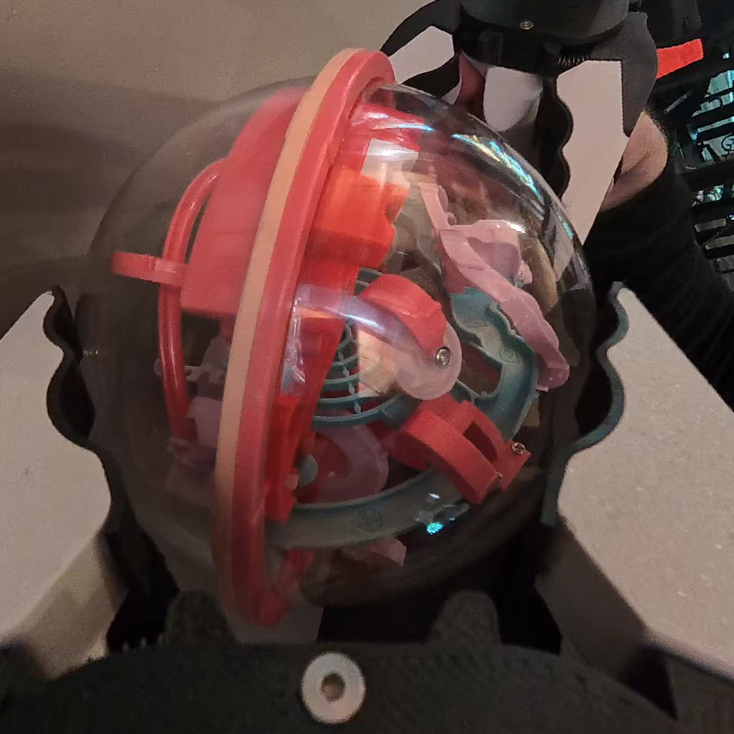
Between the point at column 118, row 35 and the point at column 509, row 170, the object deeper in the scene is the point at column 118, row 35.
In the real scene, the point at column 568, row 413 and the point at column 118, row 35 are separated by 228 mm, point to point.
The estimated depth of the point at column 568, row 413 from the camera is 130 mm.
